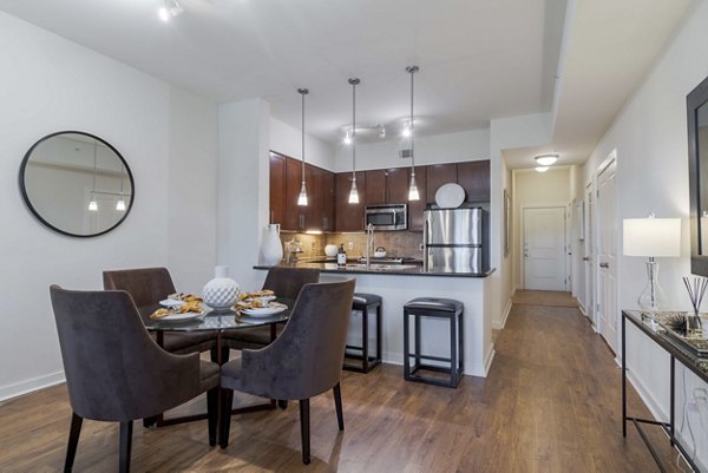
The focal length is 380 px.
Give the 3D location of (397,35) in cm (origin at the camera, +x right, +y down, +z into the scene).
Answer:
(35, -161, 305)

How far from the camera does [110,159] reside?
3453 mm

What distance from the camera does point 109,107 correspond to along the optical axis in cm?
347

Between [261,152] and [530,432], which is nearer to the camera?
[530,432]

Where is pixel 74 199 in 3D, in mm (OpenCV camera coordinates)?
(-2355, -309, 3207)

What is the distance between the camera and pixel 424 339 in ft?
11.5

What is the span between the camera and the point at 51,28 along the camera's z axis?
300 centimetres

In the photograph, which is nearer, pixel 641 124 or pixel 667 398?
pixel 667 398

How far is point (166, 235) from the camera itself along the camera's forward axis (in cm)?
398

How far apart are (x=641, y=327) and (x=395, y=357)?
210cm

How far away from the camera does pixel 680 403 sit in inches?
87.4

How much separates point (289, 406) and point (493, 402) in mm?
1473

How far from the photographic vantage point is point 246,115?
4469 mm

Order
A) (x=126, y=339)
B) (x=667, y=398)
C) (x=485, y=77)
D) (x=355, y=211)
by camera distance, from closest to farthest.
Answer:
1. (x=126, y=339)
2. (x=667, y=398)
3. (x=485, y=77)
4. (x=355, y=211)

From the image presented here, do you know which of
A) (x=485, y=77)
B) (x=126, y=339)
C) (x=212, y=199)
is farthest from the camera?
(x=212, y=199)

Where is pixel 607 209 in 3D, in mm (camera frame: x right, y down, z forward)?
(2843, -305, 4270)

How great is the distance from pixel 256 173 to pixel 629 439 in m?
3.97

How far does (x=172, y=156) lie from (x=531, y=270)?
7995 millimetres

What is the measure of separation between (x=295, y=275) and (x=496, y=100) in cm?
311

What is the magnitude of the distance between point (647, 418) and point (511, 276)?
16.9ft

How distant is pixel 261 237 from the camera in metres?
4.35

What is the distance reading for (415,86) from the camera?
4.04 metres

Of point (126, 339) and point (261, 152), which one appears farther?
point (261, 152)
